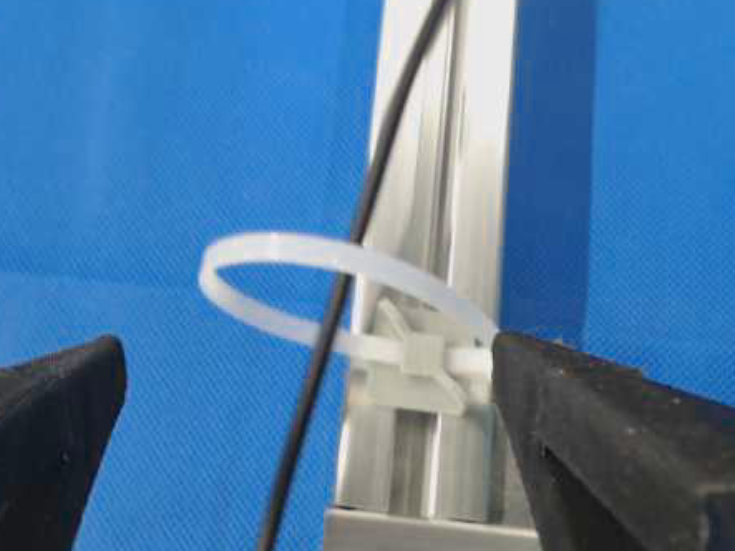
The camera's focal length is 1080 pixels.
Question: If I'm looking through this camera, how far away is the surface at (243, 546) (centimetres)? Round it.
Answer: 23 cm

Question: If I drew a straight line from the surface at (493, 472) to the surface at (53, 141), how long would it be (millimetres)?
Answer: 132 mm

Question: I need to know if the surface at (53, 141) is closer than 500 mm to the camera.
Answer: Yes

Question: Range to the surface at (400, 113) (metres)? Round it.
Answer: 0.23 m

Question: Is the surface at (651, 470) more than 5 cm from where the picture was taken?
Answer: Yes

